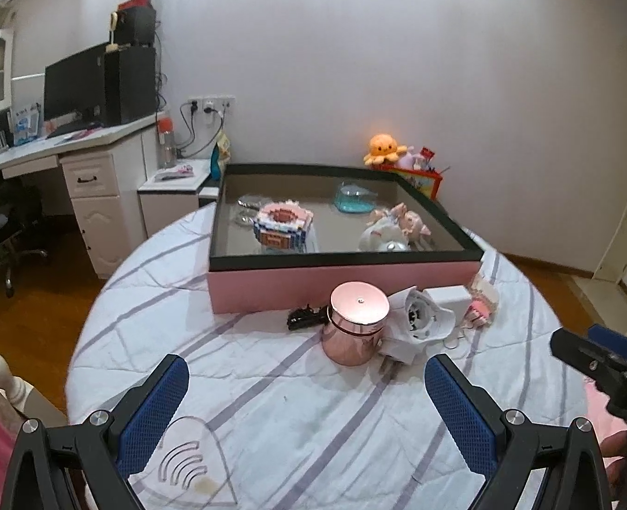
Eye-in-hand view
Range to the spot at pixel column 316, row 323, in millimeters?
240 mm.
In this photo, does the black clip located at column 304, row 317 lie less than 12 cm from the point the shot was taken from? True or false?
False.
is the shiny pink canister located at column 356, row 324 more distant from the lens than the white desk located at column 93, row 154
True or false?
False.
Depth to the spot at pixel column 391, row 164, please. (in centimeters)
127.7 cm.
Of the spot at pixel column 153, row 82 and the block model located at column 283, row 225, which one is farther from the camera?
The spot at pixel column 153, row 82.
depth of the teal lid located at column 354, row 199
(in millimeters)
416 mm.
